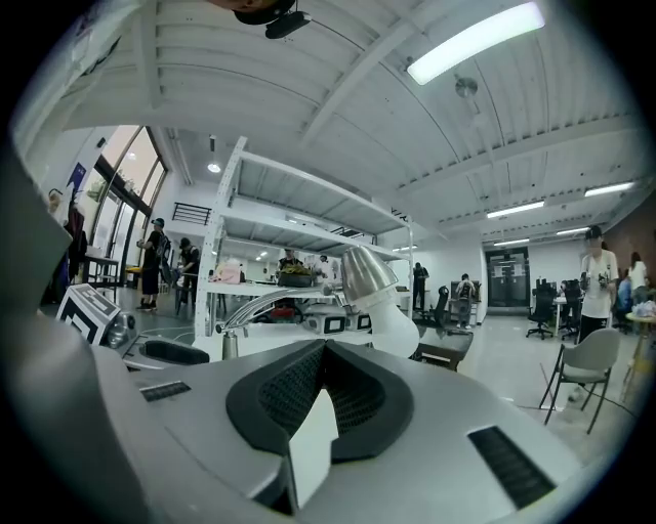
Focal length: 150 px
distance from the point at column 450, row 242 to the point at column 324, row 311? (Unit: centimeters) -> 468 centimeters
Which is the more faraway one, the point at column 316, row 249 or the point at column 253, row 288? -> the point at column 316, row 249
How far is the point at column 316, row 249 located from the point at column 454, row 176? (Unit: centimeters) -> 223 centimeters
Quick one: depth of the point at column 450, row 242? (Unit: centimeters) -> 392 centimeters
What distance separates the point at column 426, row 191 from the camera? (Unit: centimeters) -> 242 centimeters
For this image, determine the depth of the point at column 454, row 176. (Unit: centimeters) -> 169 centimeters
